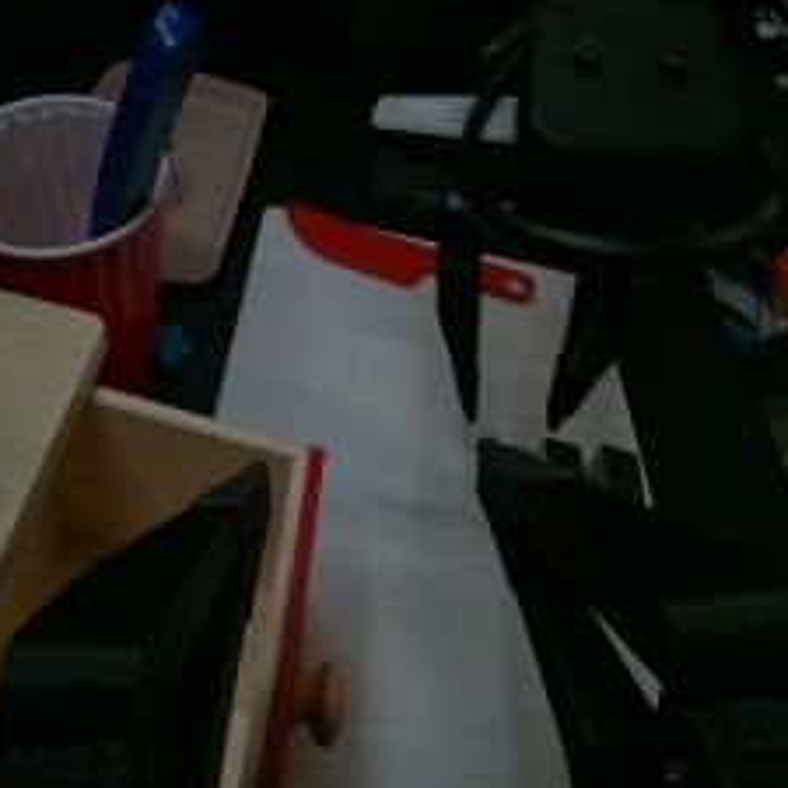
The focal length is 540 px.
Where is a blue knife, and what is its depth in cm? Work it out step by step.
Location: (152, 113)
Edge pixels: (117, 112), (170, 131)
Apparent span = √((170 - 117)² + (131 - 112)²) = 56 px
Real span ≈ 2.1 cm
Depth = focal length × real span / apparent span = 540 × 2.1 / 56 = 20.2 cm
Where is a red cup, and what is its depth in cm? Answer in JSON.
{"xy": [47, 218], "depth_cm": 28.8}
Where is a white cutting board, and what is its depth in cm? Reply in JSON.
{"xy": [390, 534], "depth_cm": 28.9}
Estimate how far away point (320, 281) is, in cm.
38.3
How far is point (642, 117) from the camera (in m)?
0.165
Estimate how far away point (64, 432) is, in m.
0.178
